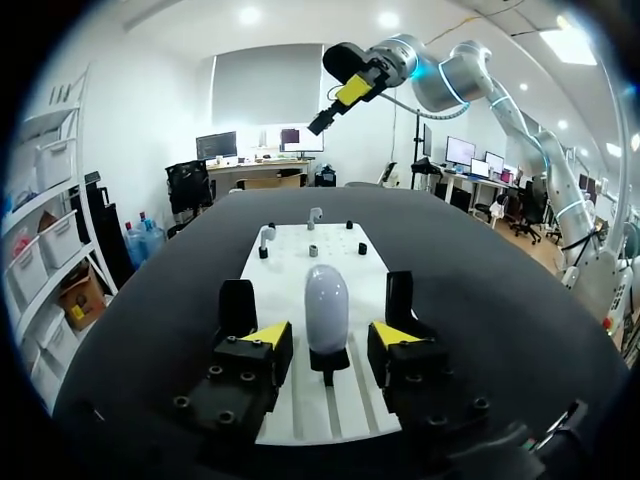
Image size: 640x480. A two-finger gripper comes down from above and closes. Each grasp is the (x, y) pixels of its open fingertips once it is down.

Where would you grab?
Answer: [[287, 329], [366, 325]]

